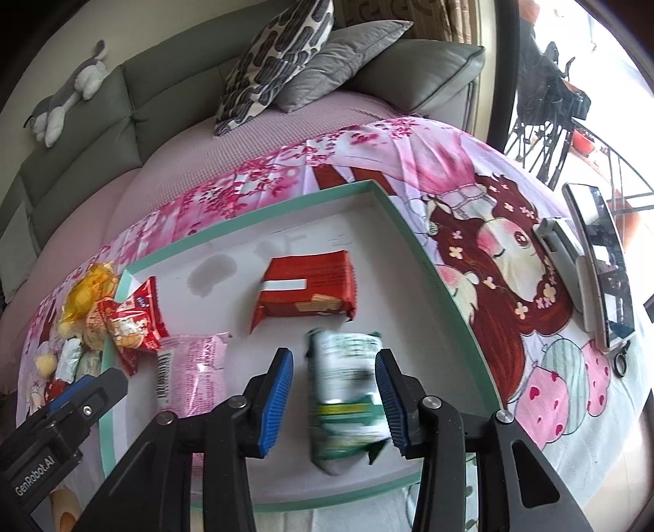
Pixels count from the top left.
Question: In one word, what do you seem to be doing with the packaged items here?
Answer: Sorting

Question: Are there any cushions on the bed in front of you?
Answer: Yes, there are cushions near the headboard.

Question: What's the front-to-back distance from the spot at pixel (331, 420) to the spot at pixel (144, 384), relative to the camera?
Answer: ~5.6 cm

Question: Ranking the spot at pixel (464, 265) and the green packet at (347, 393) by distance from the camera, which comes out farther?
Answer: the spot at pixel (464, 265)

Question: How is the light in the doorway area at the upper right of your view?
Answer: It is very bright and partly washed out.

